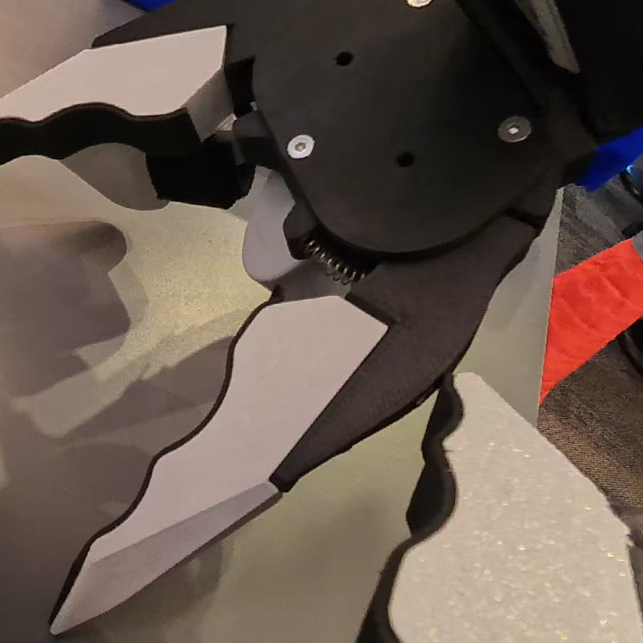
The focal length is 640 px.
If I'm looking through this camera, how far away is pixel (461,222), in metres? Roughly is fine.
0.14
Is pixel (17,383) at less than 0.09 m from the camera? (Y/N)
N
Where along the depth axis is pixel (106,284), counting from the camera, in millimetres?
206
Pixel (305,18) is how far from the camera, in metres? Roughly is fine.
0.16
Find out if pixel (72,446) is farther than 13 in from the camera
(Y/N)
N
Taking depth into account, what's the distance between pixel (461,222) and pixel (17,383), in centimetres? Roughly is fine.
12
